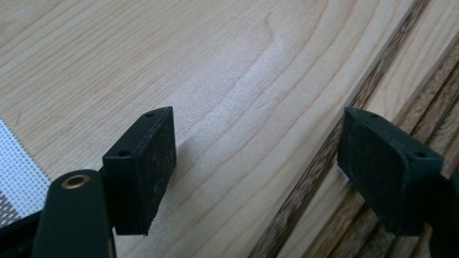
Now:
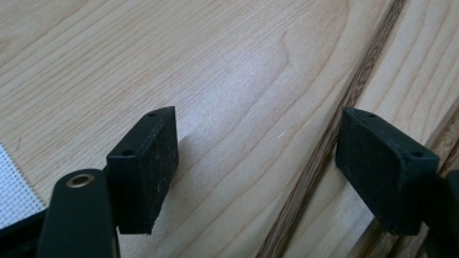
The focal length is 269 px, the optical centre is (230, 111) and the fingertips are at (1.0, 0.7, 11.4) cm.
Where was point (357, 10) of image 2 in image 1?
out of view
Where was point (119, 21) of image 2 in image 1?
[111, 5]
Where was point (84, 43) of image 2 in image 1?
[78, 26]
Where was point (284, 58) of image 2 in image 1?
[269, 36]
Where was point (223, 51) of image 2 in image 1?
[211, 31]
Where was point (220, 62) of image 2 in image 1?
[208, 41]
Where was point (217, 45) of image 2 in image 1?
[205, 26]
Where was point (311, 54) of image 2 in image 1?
[294, 33]
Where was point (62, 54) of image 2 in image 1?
[57, 37]
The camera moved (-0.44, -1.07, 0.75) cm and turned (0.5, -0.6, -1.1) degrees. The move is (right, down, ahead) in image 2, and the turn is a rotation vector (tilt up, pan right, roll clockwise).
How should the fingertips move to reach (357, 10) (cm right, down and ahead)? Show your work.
Same point in image 1: out of view, so can't triangulate
Depth by eye ≈ 13.9 cm
Right of the camera = (x − centre x) × depth / focal length = (357 − 230) × 13.9 / 269 = 6.6 cm
Down from the camera = (y − centre y) × depth / focal length = (10 − 111) × 13.9 / 269 = -5.2 cm
From the fingertips = (right, down, depth) − fingertips = (6.6, -5.2, 13.9) − (1.0, 0.7, 11.4) = (5.6, -5.9, 2.5) cm
Between the fingers? no
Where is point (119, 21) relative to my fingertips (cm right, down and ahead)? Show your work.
Same point in image 1: (111, 5)
Lens distortion: small
With the camera's turn undone = (111, 5) rotated by (-0.5, 0.6, 1.1) degrees = (117, 6)
Shift in y = 6 − 21 = -15 px
Pixels from centre = 6 − 111 = -105 px
Depth = (focal length × move down − pixels from centre × move ahead) / shift = (269 × (-1.07) − (-105) × 0.75) / (-15) = (-287.83 − (-78.75)) / (-15) = -209.08 / (-15) = 13.9 cm
Right of the camera = (x − centre x) × depth / focal length = (119 − 230) × 13.9 / 269 = -5.7 cm
Down from the camera = (y − centre y) × depth / focal length = (21 − 111) × 13.9 / 269 = -4.7 cm
From the fingertips = (right, down, depth) − fingertips = (-5.7, -4.7, 13.9) − (1.0, 0.7, 11.4) = (-6.7, -5.4, 2.5) cm
Between the fingers? no
